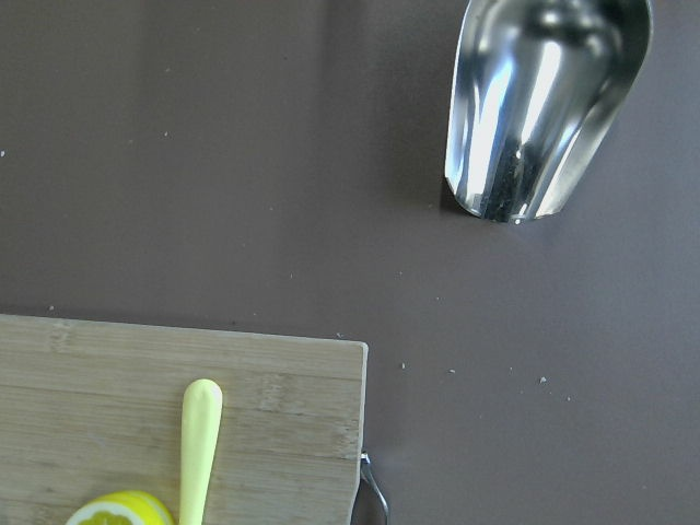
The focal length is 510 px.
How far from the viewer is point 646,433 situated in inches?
11.44

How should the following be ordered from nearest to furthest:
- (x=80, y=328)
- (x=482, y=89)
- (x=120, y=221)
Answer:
(x=482, y=89), (x=80, y=328), (x=120, y=221)

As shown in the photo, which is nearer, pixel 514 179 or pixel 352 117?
pixel 514 179

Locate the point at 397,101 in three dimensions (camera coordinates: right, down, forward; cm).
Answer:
(2.9, -10.0, 31.6)

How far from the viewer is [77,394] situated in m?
0.303

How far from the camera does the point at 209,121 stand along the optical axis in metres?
0.326

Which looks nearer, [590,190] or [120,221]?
[590,190]

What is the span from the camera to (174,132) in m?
0.328

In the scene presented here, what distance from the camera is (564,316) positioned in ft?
0.980

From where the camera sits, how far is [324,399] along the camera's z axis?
0.959 feet

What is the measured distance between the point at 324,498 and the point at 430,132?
22.6cm

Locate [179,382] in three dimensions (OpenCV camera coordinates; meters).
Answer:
(-0.101, 0.072, 0.299)

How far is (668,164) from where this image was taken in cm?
29.9

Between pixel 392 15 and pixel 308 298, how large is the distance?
0.186 m

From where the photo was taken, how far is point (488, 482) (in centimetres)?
29.6

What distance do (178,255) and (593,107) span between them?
0.263 m

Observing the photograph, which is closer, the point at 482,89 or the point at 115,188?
the point at 482,89

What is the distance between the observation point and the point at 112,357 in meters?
0.303

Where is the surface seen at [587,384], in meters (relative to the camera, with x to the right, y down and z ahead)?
(0.138, 0.072, 0.295)

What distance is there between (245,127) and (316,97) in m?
0.049

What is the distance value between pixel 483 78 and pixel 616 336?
168mm

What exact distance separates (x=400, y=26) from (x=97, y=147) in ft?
0.692

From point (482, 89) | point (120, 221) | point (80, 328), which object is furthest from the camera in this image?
point (120, 221)
